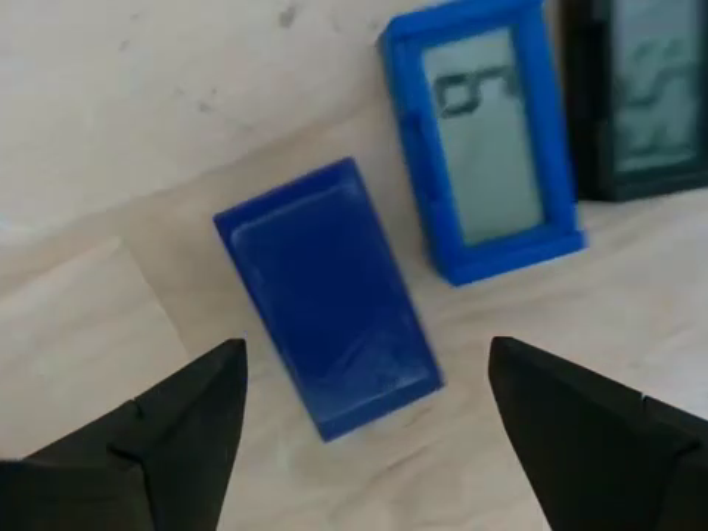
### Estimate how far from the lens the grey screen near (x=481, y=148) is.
12.4 cm

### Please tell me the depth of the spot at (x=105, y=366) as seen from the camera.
13.7 cm

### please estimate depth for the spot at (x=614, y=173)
13.3 cm

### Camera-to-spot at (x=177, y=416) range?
6.7 cm

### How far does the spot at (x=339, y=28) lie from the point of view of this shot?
12.6 cm

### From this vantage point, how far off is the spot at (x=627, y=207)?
14.9 cm

